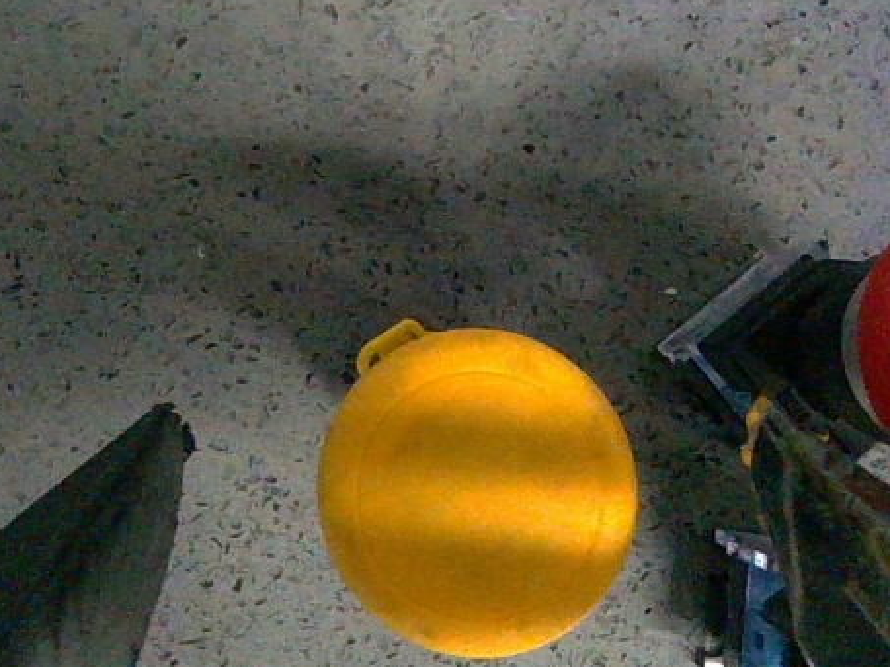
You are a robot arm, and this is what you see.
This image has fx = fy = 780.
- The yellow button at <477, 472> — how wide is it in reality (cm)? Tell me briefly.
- In reality, the yellow button at <477, 472> is 3.8 cm wide.
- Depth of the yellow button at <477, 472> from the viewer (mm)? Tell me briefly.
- In this image, the depth of the yellow button at <477, 472> is roughly 89 mm.
